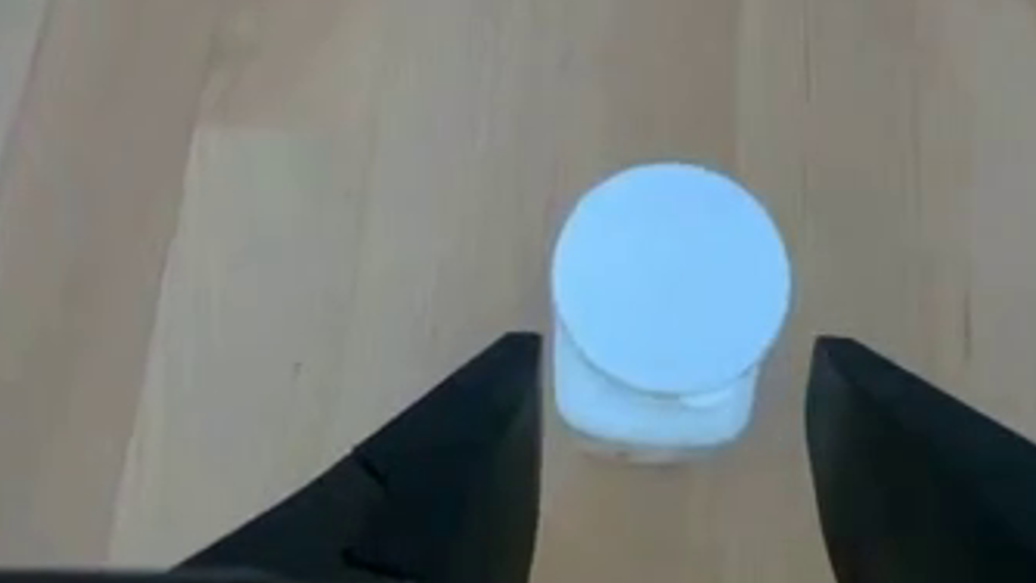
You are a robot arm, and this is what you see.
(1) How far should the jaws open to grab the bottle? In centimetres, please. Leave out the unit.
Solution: 3.8
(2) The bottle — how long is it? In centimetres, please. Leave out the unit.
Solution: 5.4
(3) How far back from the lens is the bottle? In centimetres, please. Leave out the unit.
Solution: 16.2
